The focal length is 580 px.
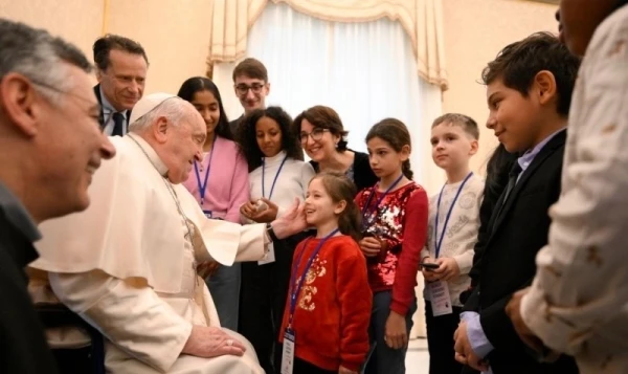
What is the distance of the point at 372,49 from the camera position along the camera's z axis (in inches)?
256

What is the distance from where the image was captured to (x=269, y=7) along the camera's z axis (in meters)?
6.22

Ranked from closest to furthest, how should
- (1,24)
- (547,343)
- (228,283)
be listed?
(547,343) < (1,24) < (228,283)

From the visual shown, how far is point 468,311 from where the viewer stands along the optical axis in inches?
70.0

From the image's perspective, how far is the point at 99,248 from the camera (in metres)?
1.79

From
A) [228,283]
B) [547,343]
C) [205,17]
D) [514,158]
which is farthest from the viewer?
[205,17]

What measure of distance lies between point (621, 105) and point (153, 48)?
5.68 meters

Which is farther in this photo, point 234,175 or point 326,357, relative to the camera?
point 234,175

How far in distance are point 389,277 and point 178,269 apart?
1188 mm

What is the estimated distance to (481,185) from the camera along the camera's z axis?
2.95m

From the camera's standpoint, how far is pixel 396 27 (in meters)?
6.55

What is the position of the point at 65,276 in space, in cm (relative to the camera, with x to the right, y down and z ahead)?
(-75, 27, 175)

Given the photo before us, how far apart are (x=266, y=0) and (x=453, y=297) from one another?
419 centimetres

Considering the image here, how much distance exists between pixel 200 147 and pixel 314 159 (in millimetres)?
1070

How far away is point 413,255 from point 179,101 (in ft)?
4.26

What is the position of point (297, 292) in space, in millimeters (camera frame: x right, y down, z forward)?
(-75, 486, 2662)

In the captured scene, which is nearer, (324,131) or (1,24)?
(1,24)

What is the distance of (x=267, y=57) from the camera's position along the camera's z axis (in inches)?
242

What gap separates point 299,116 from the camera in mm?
3363

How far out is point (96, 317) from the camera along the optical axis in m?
1.74

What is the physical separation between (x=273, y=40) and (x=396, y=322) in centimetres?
420

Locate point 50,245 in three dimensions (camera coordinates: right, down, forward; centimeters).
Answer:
(-80, 18, 176)

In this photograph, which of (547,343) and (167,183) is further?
(167,183)
